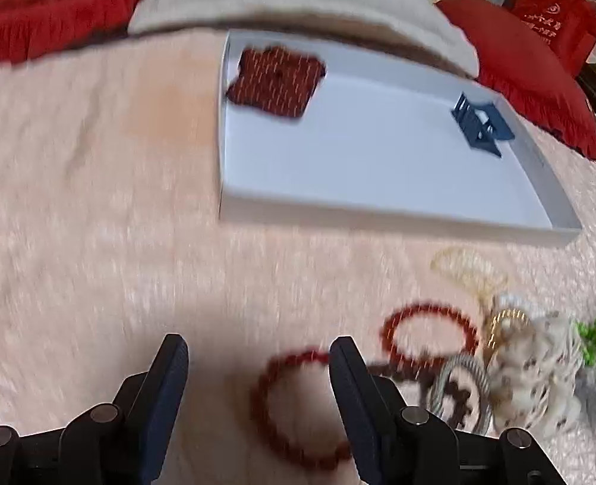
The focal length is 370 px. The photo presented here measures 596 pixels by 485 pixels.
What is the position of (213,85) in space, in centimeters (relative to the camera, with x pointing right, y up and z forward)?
(-7.1, 13.7, 29.3)

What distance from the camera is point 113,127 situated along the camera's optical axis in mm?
244

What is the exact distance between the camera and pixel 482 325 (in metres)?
0.226

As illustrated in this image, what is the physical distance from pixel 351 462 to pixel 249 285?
0.361 feet

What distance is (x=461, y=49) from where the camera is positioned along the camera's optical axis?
0.392 metres

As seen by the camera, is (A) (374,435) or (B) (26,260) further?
(B) (26,260)

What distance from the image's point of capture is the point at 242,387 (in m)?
0.169

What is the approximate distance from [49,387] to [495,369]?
0.858 feet

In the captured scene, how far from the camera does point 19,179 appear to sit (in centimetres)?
20.0

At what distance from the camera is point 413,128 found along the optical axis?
32.9 cm

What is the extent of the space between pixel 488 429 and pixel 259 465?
0.143m

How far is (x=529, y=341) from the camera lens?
0.185m

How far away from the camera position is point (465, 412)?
18.7cm

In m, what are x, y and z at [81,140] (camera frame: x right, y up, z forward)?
(-0.158, 0.078, 0.231)

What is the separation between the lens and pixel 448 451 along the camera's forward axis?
6.4 cm

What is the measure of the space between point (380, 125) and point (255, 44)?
142mm

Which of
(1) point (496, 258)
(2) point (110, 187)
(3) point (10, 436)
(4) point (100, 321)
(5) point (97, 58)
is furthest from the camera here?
(5) point (97, 58)

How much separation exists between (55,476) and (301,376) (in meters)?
0.136

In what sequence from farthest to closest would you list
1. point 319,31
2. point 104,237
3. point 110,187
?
1. point 319,31
2. point 110,187
3. point 104,237

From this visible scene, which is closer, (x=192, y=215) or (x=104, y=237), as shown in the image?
(x=104, y=237)

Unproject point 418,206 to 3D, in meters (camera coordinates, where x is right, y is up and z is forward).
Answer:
(0.092, 0.027, 0.269)

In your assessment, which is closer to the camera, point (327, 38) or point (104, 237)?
point (104, 237)

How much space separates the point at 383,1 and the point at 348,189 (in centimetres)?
26.8
